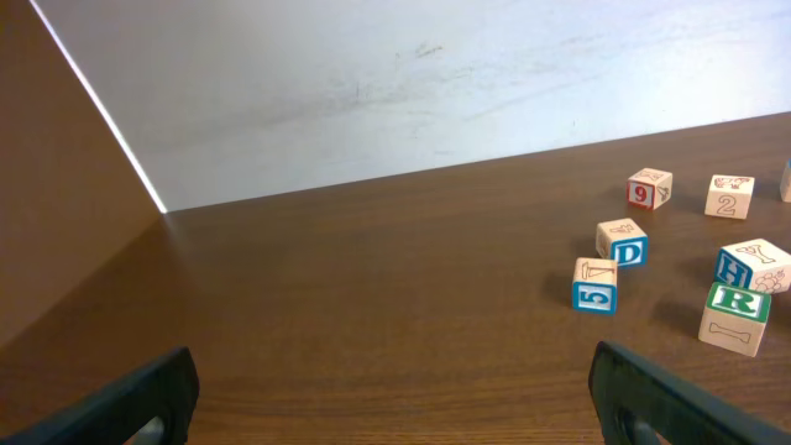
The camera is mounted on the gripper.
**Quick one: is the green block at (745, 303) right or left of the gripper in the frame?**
Right

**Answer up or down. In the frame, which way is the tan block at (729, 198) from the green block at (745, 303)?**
Up

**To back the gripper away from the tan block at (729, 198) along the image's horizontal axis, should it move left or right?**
Left

